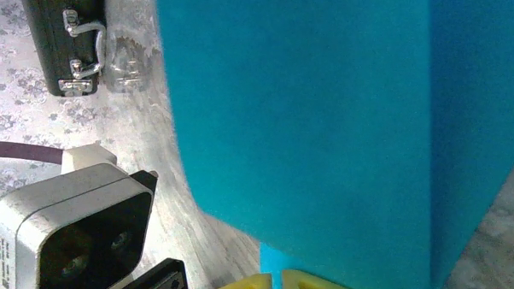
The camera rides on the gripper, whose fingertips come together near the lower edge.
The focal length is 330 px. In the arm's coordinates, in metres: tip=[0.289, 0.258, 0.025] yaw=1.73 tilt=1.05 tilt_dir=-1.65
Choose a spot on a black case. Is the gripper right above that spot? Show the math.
Black case: at (57, 47)
Where the gripper would land: (309, 275)
Gap right in the picture ≈ -0.392 m
Gap up in the picture ≈ 0.099 m
Picture right, in the arm's axes = (cos(yaw), sin(yaw)) = (cos(1.73), sin(1.73)) = (-0.159, 0.987)
Picture up, in the arm's axes = (-sin(yaw), cos(yaw)) = (-0.987, -0.159)
Move = gap right * picture right + gap up * picture up = -0.392 * (-0.159, 0.987) + 0.099 * (-0.987, -0.159) = (-0.035, -0.403) m
New position = tip + move = (0.289, 0.258) + (-0.035, -0.403) = (0.254, -0.145) m
Distance to move = sqrt((-0.035)^2 + (-0.403)^2) = 0.405 m
Lined up (within 0.02 m)? 0.405 >= 0.02, so no
